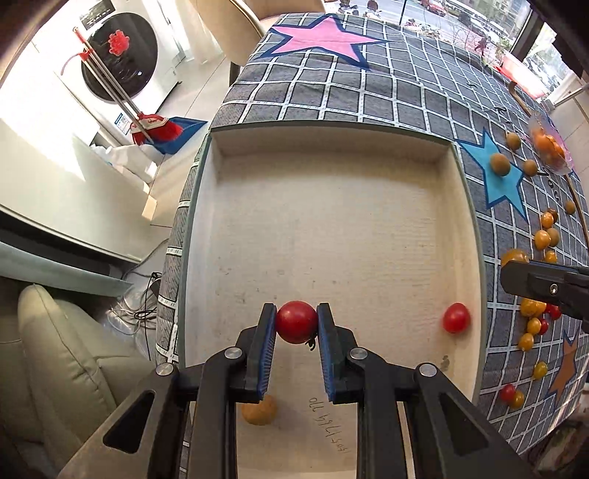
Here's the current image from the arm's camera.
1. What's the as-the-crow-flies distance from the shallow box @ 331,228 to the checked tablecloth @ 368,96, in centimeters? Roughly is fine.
Looks like 17 centimeters.
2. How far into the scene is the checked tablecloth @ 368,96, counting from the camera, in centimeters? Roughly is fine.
Depth: 21 centimeters.
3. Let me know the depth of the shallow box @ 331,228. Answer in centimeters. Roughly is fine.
Looks like 17 centimeters.
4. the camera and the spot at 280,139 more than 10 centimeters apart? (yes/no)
Yes
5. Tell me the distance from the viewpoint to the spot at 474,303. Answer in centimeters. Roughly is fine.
Depth: 13 centimeters.
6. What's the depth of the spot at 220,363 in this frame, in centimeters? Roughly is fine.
7 centimeters.
